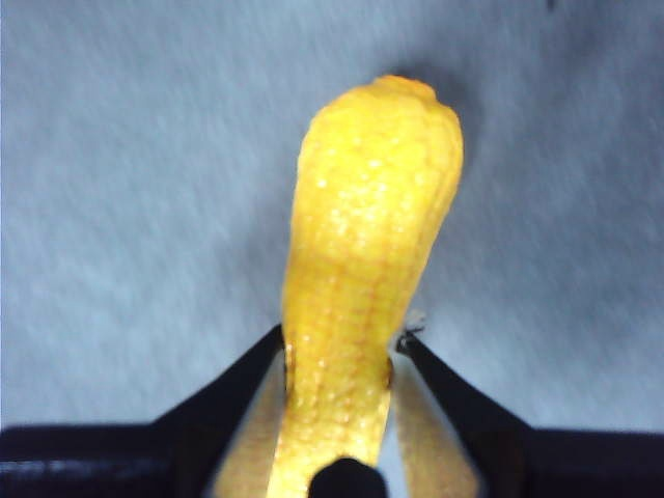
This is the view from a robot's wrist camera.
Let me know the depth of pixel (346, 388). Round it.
Approx. 0.12 metres.
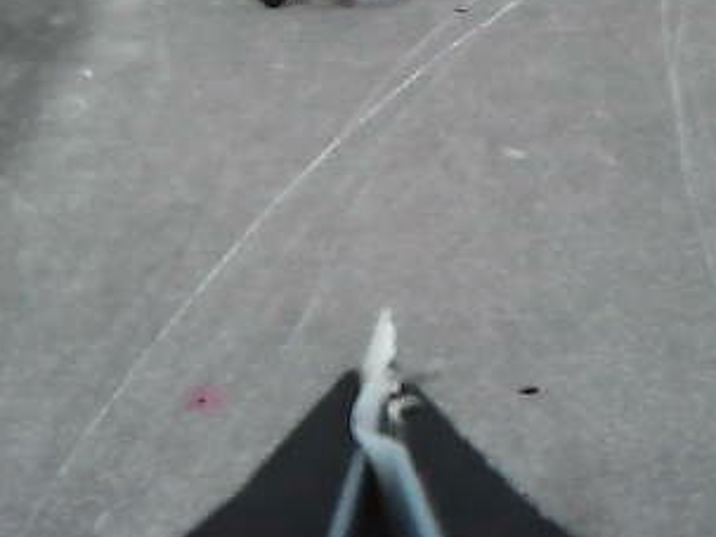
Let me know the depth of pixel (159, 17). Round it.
Approx. 0.48 metres.
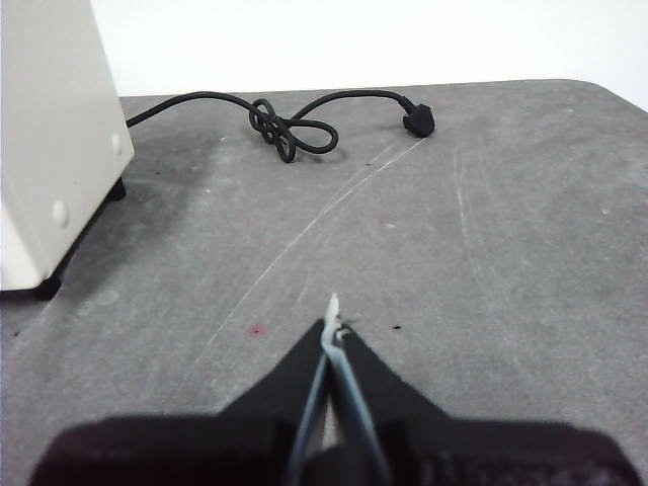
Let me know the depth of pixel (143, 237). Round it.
Approx. 0.38 metres.
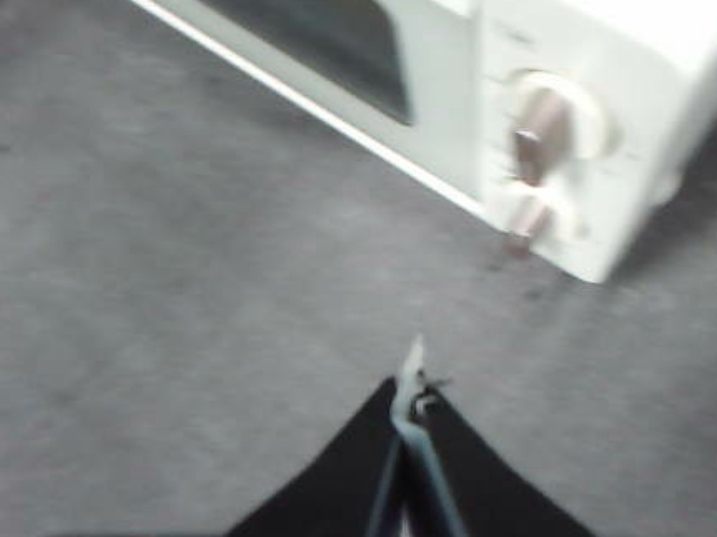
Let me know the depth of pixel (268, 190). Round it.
Approx. 0.40 metres.
